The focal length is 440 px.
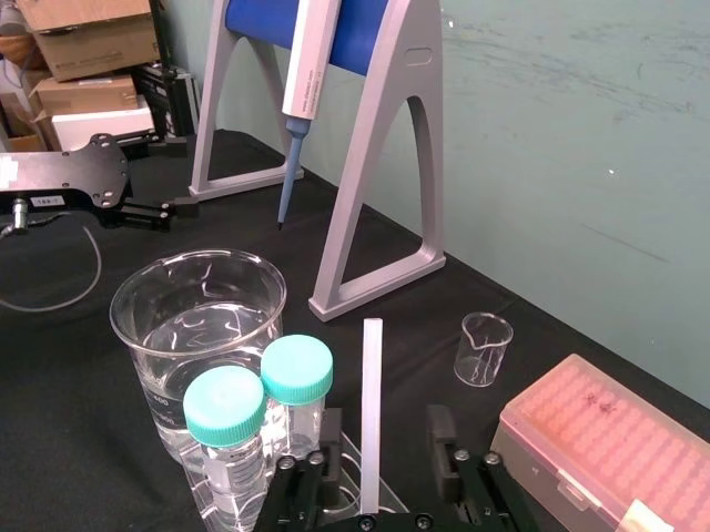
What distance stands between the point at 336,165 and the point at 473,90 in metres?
0.438

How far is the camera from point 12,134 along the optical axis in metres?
2.050

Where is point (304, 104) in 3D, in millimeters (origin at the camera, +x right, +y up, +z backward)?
(-46, 140, -362)

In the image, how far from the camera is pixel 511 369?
0.372m

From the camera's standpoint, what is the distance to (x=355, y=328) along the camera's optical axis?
1.328 feet

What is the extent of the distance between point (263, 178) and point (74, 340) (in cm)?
33.0

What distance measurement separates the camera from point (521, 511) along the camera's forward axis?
0.425ft

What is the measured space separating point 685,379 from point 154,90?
5.709 feet

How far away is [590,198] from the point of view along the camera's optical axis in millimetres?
623

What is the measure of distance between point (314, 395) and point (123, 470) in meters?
0.173

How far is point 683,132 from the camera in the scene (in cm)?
50.9

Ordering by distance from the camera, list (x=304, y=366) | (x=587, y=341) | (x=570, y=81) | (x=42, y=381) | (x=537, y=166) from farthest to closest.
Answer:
(x=537, y=166), (x=570, y=81), (x=587, y=341), (x=42, y=381), (x=304, y=366)

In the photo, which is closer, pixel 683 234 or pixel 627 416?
pixel 627 416

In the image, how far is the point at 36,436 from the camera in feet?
0.978

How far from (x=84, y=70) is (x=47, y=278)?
4.712 feet

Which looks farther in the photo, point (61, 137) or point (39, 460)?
point (61, 137)

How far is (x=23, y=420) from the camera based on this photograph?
307mm

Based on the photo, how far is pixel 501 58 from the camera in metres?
0.652

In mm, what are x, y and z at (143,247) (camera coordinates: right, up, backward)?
(-241, 28, -486)

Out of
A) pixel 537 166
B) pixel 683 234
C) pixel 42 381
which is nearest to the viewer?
pixel 42 381

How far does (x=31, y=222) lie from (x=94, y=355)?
0.127 meters

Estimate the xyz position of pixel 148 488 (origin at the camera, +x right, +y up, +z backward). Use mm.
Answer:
(-134, -136, -274)

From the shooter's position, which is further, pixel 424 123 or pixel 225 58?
pixel 225 58
